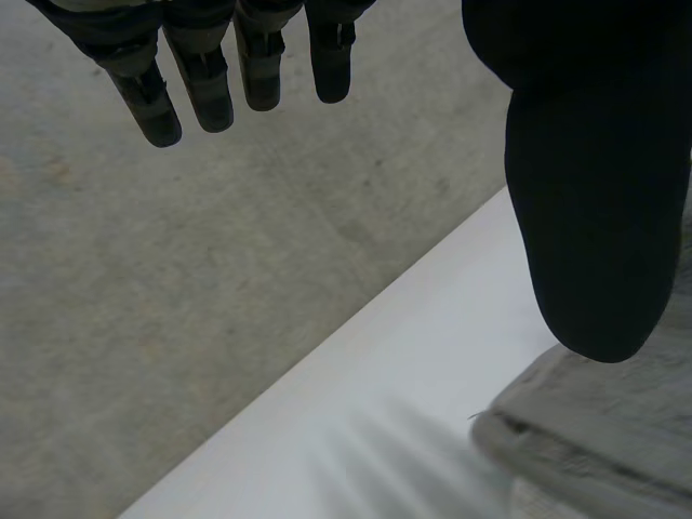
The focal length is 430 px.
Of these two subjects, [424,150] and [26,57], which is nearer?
[26,57]

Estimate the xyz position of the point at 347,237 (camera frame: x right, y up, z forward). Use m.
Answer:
(0.001, 0.041, 0.674)

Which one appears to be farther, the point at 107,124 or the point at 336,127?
the point at 336,127

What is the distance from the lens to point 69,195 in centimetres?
55.3

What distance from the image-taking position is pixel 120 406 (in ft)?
1.853

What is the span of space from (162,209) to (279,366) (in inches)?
11.02

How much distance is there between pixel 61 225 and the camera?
549 mm

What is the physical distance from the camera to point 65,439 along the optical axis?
54.4cm

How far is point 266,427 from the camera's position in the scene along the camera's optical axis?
1.645 ft

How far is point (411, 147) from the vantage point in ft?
2.346

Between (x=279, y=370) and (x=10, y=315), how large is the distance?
35.2cm

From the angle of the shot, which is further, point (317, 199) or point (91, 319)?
point (317, 199)

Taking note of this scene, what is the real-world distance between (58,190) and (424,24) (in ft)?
2.062

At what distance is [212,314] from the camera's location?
0.606 m

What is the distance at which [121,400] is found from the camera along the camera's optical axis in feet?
1.855

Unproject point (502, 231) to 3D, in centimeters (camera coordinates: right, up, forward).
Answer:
(21.0, 4.2, 57.3)

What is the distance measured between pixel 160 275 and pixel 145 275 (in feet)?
0.063

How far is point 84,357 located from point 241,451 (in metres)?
0.250

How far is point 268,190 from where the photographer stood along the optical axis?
2.087 feet

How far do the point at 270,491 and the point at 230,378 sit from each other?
261mm

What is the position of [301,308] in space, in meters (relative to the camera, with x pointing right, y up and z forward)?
(-0.070, -0.069, 0.647)
